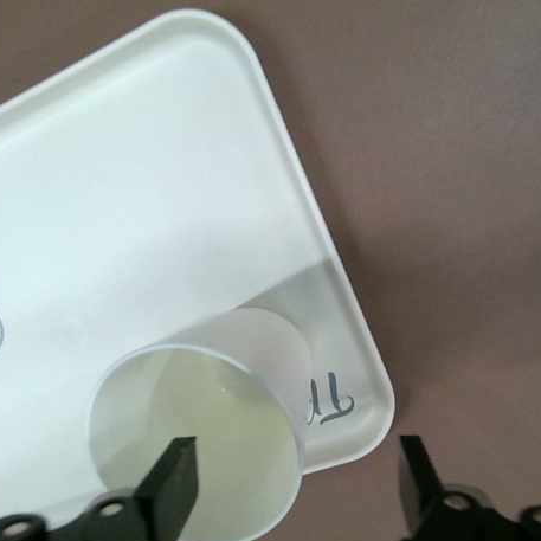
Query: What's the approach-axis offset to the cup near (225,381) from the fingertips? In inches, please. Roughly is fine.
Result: Looks like 3 in.
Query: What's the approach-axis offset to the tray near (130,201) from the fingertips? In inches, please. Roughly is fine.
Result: Looks like 3 in.
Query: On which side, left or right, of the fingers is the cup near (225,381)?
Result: left
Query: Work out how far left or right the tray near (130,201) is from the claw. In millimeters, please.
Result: Just about 83 mm to the left.
